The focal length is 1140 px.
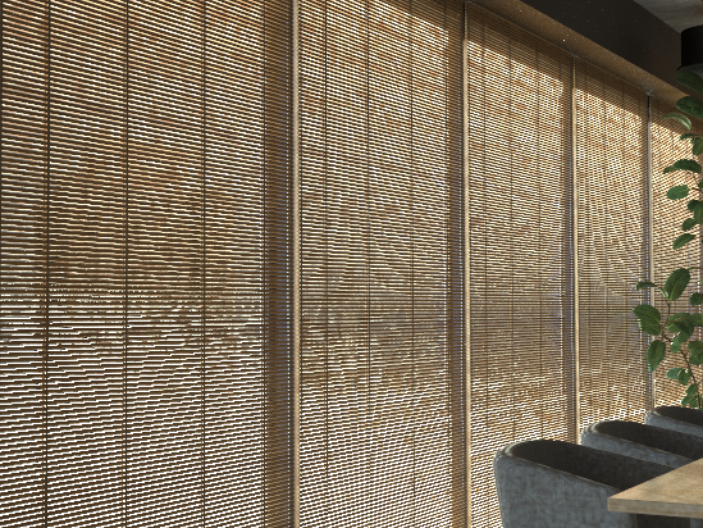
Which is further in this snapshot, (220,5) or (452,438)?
(452,438)

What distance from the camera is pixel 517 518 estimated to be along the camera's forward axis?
421 cm

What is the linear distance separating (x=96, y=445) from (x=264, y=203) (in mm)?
1178

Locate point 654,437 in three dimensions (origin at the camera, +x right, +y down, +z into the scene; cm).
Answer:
(147, 84, 540)

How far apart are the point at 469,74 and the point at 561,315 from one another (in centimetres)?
172

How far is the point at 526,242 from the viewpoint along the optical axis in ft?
20.9

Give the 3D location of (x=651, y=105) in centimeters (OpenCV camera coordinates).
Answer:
(223, -118, 830)

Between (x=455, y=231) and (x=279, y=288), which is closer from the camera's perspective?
(x=279, y=288)

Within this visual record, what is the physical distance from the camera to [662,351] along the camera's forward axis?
7.81 m

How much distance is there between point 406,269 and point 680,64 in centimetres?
391

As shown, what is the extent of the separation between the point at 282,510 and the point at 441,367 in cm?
151

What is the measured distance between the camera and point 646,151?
816 centimetres

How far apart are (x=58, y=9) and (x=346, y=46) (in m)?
1.59

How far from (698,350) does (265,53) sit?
4.73 metres

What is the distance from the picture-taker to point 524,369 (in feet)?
20.6

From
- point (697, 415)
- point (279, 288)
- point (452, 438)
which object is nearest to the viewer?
point (279, 288)

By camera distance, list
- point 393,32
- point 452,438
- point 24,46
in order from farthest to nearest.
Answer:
point 452,438
point 393,32
point 24,46

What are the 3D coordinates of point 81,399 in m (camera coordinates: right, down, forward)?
(-0.82, 0.42, 3.59)

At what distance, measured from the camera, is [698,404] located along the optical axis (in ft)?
27.0

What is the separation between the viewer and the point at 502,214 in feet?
20.1

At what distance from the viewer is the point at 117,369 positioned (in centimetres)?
371

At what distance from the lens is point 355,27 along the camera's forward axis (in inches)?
194

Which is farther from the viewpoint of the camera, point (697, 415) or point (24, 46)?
point (697, 415)
